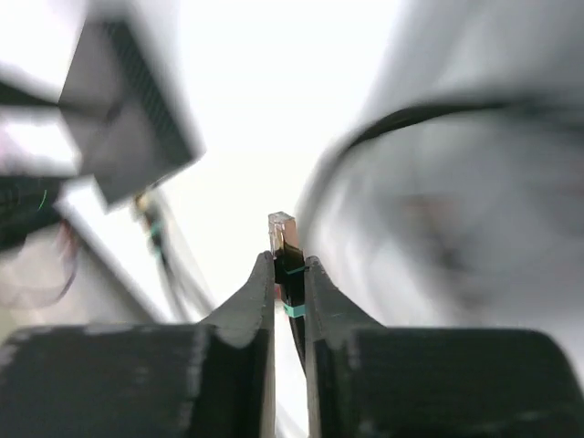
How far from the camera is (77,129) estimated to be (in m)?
0.309

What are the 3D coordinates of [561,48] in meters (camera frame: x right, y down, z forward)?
(0.069, -0.045, 0.092)

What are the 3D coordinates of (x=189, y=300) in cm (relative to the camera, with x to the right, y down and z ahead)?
(-10.1, 7.5, 33.7)

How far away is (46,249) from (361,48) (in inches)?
28.42

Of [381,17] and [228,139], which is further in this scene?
[228,139]

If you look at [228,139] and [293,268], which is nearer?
[293,268]

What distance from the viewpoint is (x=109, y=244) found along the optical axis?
0.456m

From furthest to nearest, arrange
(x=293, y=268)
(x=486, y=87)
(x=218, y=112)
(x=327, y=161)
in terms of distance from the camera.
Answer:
(x=218, y=112) > (x=327, y=161) > (x=293, y=268) > (x=486, y=87)

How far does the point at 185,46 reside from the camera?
19.8cm

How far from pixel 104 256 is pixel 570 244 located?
1.732 feet

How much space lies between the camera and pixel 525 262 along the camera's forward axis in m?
0.120

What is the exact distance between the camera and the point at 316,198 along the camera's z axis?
17.7 cm

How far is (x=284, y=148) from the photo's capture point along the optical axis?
0.589 ft

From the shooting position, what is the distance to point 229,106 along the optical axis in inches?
7.66

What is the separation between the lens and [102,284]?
57.6 centimetres

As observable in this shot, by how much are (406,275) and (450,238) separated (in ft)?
0.094

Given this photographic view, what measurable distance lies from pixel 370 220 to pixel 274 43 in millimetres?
89
